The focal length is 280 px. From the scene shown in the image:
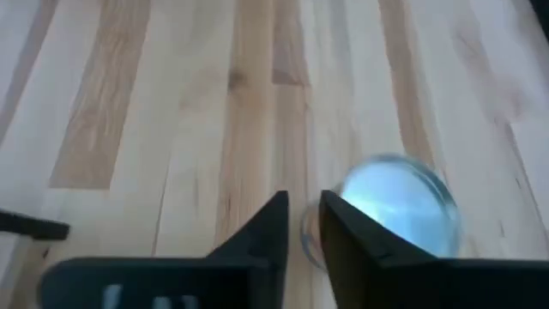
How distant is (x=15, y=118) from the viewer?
0.777ft

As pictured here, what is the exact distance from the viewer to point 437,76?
316 millimetres

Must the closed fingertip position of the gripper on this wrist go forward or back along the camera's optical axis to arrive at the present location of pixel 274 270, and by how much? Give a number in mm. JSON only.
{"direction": "back", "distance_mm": 59}

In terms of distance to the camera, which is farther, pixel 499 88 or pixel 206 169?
pixel 499 88

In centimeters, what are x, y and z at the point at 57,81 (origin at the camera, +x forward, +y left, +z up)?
(25.4, 20.3, 6.9)

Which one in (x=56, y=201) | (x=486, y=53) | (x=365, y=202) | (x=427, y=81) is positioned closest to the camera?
(x=365, y=202)

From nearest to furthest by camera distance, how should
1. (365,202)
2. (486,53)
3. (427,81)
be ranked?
1. (365,202)
2. (427,81)
3. (486,53)

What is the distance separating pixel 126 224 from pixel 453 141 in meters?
0.32

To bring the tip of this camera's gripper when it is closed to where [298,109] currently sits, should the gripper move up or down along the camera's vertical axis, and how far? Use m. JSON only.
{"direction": "up", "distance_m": 0.064}

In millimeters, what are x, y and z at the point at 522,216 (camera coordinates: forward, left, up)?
(265, -236, -59)

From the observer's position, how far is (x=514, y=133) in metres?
0.30

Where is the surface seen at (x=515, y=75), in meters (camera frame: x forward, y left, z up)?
(0.333, -0.286, 0.097)

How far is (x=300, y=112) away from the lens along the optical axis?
27.6 centimetres

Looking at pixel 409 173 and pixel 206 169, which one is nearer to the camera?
pixel 409 173

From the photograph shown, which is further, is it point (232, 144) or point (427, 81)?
point (427, 81)

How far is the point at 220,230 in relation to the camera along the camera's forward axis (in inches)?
8.88

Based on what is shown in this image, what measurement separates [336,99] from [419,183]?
0.15 metres

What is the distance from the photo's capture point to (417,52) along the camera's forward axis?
0.33 meters

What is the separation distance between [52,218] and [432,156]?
13.32 inches

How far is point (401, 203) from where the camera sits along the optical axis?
0.15m

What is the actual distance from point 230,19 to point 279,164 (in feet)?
0.58

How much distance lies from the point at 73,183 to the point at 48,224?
44mm

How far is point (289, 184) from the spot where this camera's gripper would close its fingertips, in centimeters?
13.8

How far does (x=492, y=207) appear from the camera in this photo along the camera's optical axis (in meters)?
0.27

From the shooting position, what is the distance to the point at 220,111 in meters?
0.26

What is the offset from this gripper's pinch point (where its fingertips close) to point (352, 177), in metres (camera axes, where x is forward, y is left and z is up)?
(0.045, -0.031, 0.007)

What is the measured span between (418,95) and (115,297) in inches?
12.96
